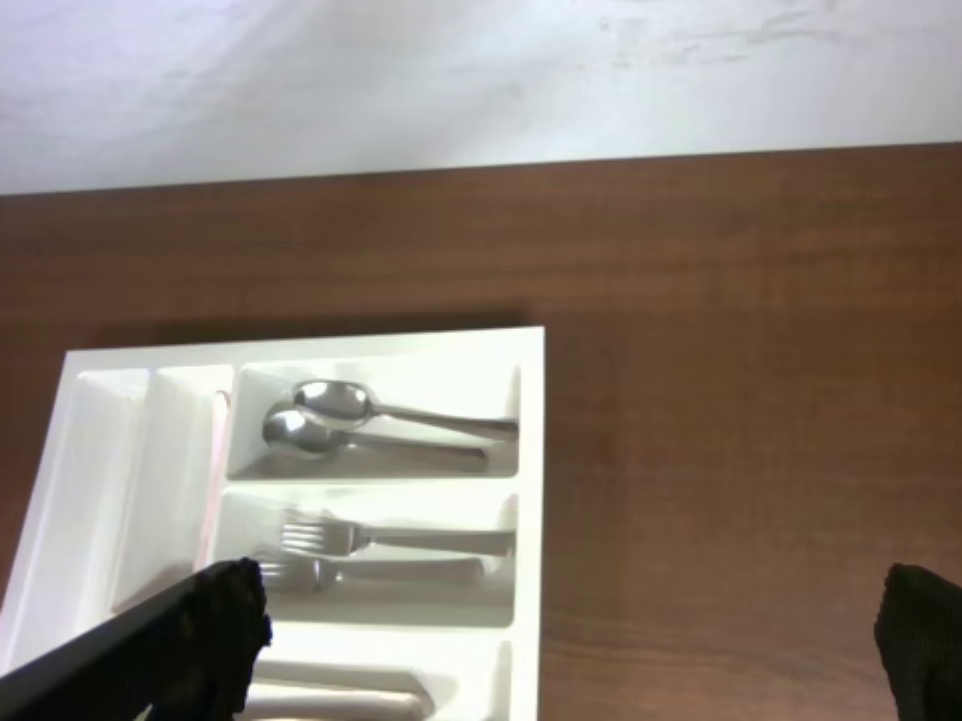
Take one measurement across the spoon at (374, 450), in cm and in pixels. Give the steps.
Actual span ~ 17.8 cm
Edge pixels: (262, 424), (467, 472)
Span in pixels = sqrt((467 - 262)**2 + (472 - 424)**2) = 211 px
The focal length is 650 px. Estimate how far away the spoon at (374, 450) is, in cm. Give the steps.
Distance from the camera = focal length * actual span / span in pixels = 650 * 17.8 / 211 = 54.8 cm
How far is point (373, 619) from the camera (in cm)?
48.3
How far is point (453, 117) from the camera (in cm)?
55.9
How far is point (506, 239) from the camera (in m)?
0.589
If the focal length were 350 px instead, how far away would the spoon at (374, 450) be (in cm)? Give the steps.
Distance from the camera = focal length * actual span / span in pixels = 350 * 17.8 / 211 = 29.5 cm
